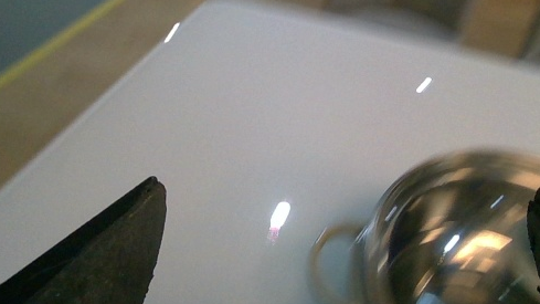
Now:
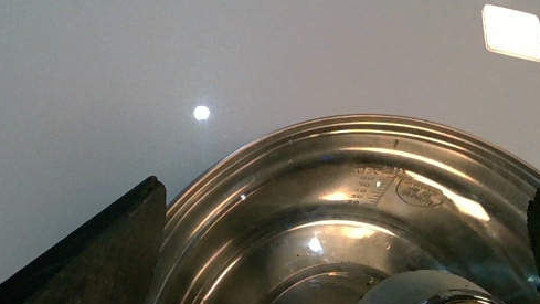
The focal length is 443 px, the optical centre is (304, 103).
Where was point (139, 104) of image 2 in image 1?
[318, 152]
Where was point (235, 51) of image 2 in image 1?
[381, 123]
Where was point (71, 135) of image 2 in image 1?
[275, 166]
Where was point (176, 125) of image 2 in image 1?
[344, 167]
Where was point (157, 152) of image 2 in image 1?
[332, 183]
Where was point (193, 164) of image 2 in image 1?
[358, 193]
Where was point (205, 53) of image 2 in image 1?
[360, 123]
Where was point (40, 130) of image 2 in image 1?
[255, 162]
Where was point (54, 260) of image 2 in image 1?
on the gripper
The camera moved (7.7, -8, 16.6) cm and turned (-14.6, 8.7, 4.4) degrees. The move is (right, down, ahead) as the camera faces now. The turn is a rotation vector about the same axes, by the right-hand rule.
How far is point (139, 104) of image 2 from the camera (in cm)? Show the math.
Same point in image 1: (318, 152)
Lens distortion: small
Without the rotation = (318, 152) rotated by (14.6, -8.7, -4.4) degrees = (249, 40)
Shift in x = 249 - 139 = 110 px
Pixels from centre = 249 - 304 = -55 px
Depth = (focal length * move right - pixels from centre * move ahead) / shift = (443 * 7.7 - (-55) * 16.6) / 110 = (3411.1 - (-913)) / 110 = 4324.1 / 110 = 39.3 cm
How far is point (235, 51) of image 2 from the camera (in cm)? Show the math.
Same point in image 1: (381, 123)
Lens distortion: small
Without the rotation = (381, 123) rotated by (14.6, -8.7, -4.4) degrees = (311, 6)
Shift in x = 311 - 235 = 76 px
Pixels from centre = 311 - 304 = 7 px
Depth = (focal length * move right - pixels from centre * move ahead) / shift = (443 * 7.7 - 7 * 16.6) / 76 = (3411.1 - 116.2) / 76 = 3294.9 / 76 = 43.4 cm
